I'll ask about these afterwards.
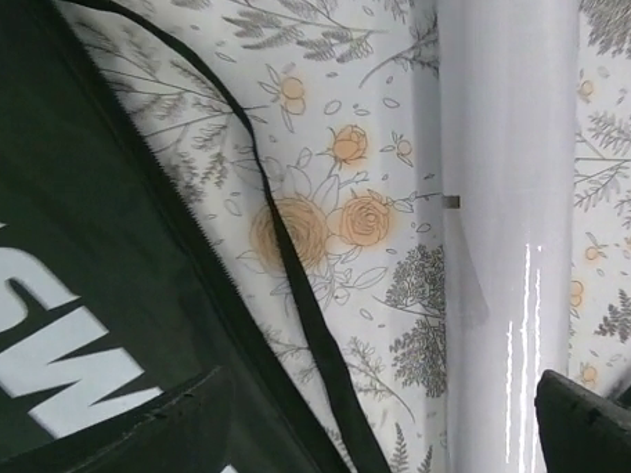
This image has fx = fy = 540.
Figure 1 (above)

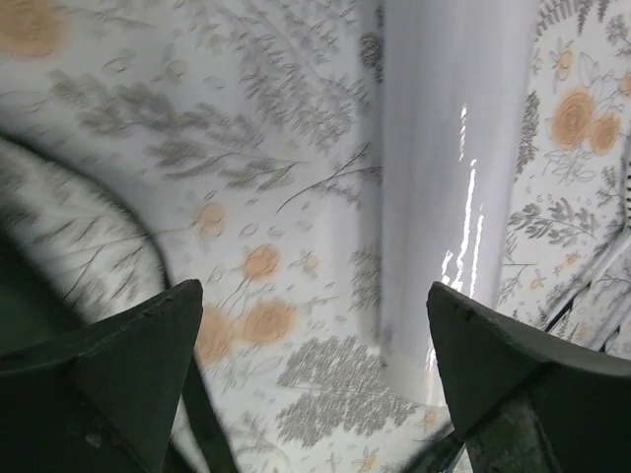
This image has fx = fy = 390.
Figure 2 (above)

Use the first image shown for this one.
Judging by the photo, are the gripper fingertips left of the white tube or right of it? left
